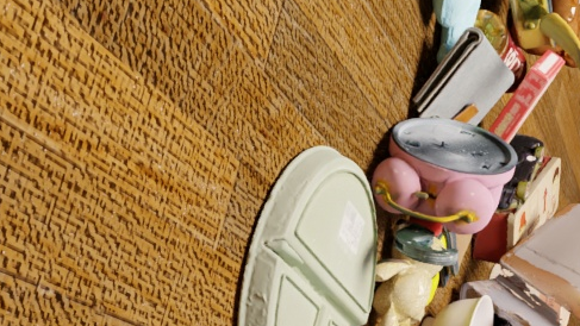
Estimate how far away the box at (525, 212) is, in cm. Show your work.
Edges: (561, 162), (472, 258)
Real size ≈ 16.7 cm
Apparent size = sqrt((561 - 472)^2 + (258 - 162)^2) = 131 px
Focal length ≈ 1090 px
Distance from the camera = focal length * real size / apparent size = 1090 * 16.7 / 131 = 139.0 cm
